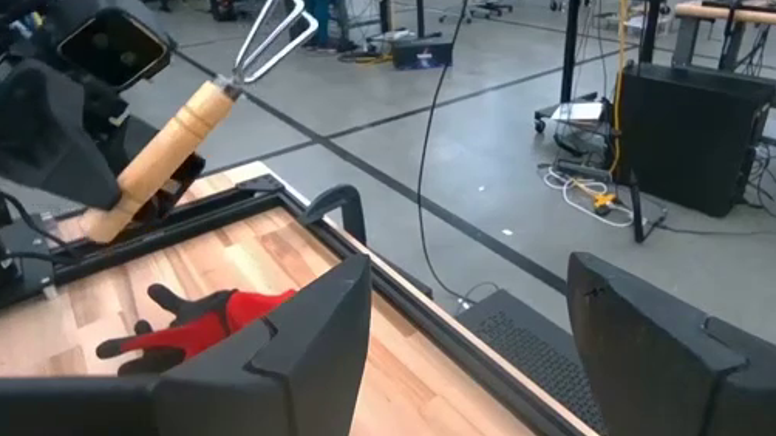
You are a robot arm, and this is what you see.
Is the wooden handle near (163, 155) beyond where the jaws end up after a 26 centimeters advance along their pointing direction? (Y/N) N
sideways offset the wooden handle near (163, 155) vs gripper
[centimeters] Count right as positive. -13.5
